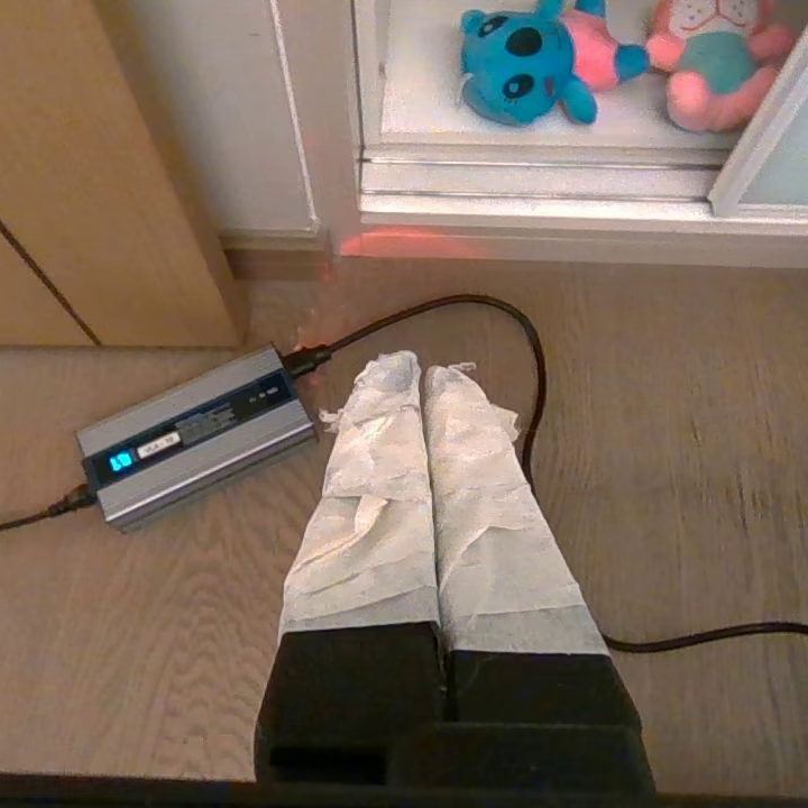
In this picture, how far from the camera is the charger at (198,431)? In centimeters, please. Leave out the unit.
75.0
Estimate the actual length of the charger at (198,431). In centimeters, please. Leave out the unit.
23.0
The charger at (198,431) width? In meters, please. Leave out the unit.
0.109
